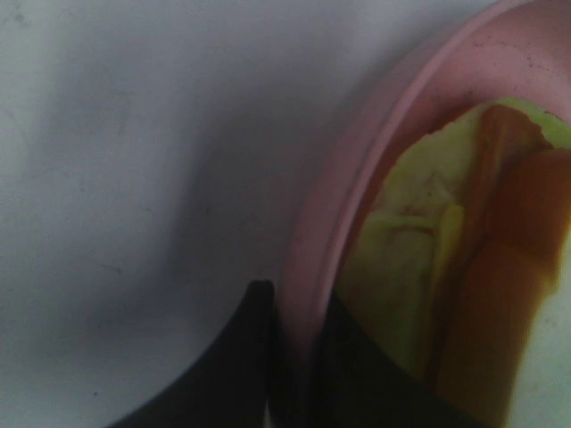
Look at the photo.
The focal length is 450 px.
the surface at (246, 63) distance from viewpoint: 0.139 metres
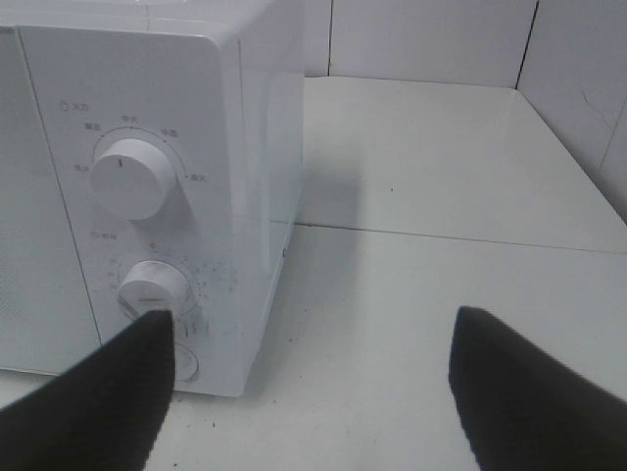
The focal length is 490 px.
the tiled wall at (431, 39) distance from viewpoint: 0.988 metres
